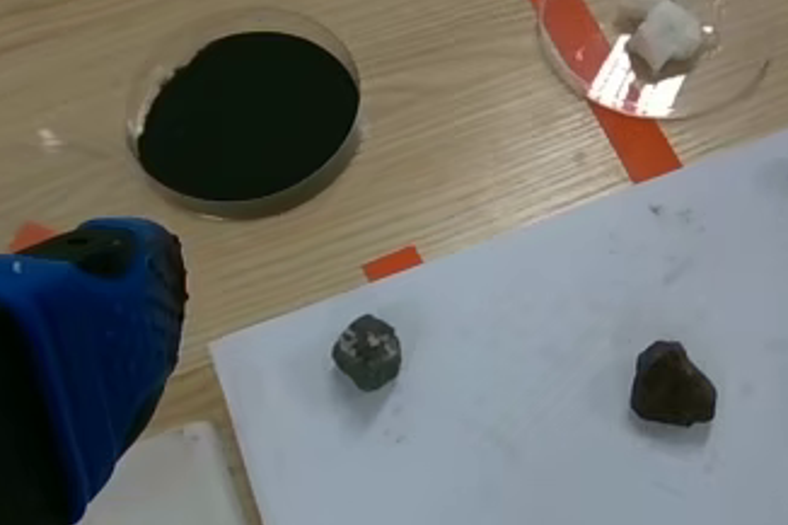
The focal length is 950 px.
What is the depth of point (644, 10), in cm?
37.0
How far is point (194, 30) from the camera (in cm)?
38.1
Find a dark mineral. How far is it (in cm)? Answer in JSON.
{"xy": [673, 393], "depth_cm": 29.3}
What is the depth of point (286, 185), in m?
0.343
